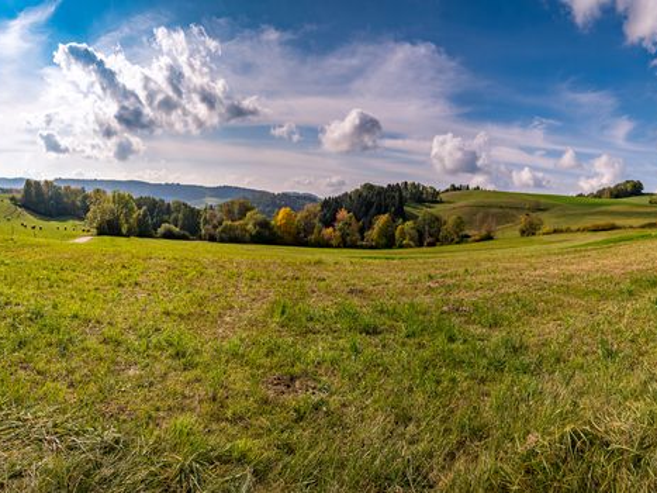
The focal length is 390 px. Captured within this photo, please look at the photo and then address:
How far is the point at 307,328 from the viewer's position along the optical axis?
33.1 feet

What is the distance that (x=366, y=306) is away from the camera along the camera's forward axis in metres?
12.5

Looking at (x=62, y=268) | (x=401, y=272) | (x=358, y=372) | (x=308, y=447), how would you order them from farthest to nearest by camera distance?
1. (x=401, y=272)
2. (x=62, y=268)
3. (x=358, y=372)
4. (x=308, y=447)

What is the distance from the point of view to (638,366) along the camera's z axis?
6.30 meters

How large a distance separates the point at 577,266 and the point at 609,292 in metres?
9.21

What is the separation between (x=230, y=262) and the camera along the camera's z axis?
24.4m

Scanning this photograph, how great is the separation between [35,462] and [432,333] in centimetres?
773

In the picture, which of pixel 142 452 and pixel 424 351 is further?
pixel 424 351

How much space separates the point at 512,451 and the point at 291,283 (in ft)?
45.4

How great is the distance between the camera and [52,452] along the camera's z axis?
381 cm

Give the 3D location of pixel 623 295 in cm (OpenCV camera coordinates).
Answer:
(1086, 180, 1318)

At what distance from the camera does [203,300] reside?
1312cm

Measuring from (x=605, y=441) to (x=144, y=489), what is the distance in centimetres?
409

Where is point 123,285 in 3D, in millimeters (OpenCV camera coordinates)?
(-7405, 1434, 15121)

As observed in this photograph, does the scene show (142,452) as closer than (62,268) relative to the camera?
Yes

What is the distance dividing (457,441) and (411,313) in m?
6.80

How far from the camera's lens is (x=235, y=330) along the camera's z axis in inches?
394

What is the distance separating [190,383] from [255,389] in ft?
3.80

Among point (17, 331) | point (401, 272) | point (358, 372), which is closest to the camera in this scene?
point (358, 372)

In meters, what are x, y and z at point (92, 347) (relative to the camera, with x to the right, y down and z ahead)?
(-4.70, 2.04, 8.39)

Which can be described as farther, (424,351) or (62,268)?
(62,268)

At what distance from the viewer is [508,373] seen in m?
6.71

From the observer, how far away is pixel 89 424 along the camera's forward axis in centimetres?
490
